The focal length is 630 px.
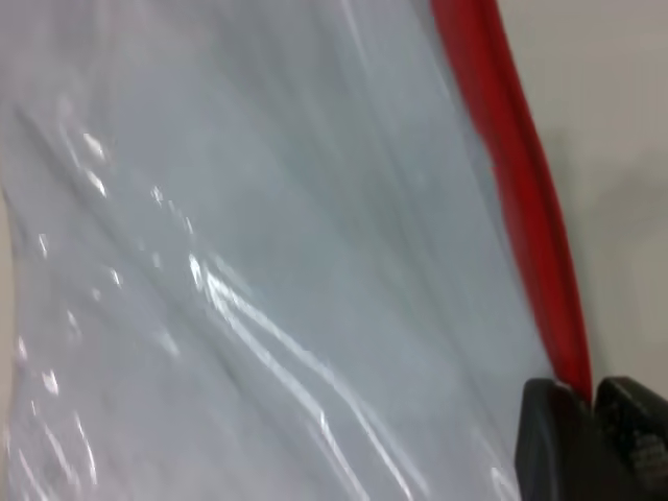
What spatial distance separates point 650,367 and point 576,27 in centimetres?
13.3

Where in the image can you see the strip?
[513, 179]

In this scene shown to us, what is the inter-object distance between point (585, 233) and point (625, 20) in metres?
0.090

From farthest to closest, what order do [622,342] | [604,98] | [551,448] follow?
[604,98], [622,342], [551,448]

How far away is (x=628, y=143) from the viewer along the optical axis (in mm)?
216

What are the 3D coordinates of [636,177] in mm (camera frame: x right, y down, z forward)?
(101, -26, 210)

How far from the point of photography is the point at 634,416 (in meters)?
0.112

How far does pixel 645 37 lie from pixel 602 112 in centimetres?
3.5

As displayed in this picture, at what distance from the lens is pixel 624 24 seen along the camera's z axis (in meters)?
0.238

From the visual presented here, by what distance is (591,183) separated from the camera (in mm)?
215

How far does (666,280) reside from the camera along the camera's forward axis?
0.635 feet

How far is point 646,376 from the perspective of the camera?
0.608 feet

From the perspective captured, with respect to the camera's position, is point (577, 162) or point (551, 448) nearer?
point (551, 448)

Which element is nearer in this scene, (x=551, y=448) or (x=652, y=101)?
(x=551, y=448)

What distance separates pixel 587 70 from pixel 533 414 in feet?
0.543

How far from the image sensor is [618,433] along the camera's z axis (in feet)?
0.386

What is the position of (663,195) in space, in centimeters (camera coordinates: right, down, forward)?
(10.7, -1.9, 20.5)

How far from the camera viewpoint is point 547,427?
10.6cm
